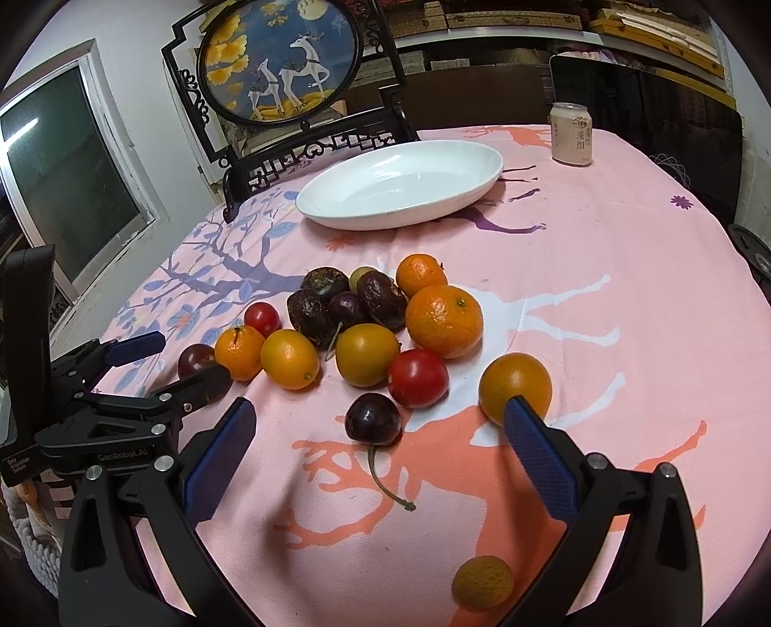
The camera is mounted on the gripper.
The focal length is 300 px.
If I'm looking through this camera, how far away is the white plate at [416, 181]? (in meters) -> ~0.357 m
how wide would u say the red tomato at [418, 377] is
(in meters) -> ~0.031 m
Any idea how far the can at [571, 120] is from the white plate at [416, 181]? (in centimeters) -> ~24.5 cm
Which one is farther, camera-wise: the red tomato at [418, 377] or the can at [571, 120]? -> The can
